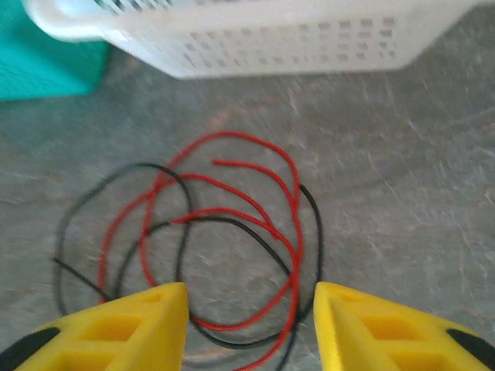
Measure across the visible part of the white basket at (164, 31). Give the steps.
Real span ≈ 20.6 cm
Opposite edges: (60, 39), (435, 39)
Apparent span = 435 − 60 = 375 px
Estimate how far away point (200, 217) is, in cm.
22.6
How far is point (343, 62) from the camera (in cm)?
20.4
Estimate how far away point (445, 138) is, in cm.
20.1
